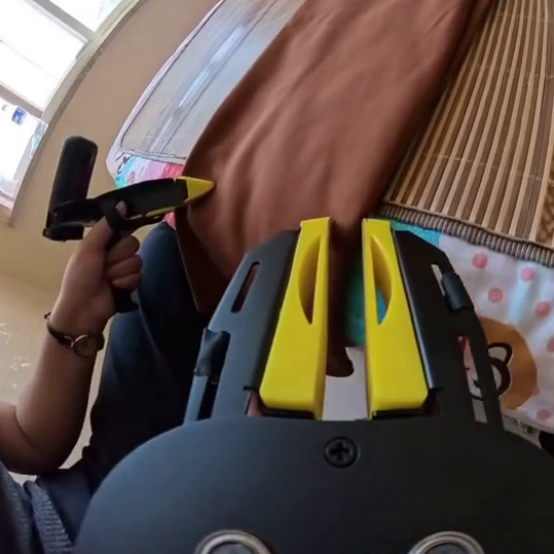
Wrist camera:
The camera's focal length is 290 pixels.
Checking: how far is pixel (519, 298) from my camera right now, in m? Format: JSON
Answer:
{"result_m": 0.097}
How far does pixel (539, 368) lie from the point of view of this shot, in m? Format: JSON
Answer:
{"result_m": 0.089}
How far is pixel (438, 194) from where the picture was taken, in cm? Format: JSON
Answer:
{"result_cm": 12.9}
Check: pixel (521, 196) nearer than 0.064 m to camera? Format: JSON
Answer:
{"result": false}
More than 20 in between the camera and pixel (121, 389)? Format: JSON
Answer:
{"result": false}
